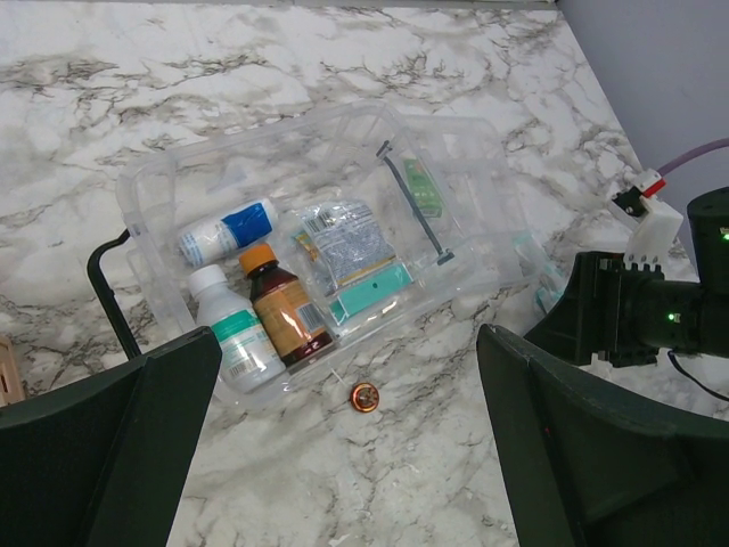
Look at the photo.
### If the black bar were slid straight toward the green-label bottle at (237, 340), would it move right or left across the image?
Left.

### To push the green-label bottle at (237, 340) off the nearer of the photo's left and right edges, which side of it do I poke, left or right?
Right.

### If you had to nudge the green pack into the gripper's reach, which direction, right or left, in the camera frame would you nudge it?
Left.

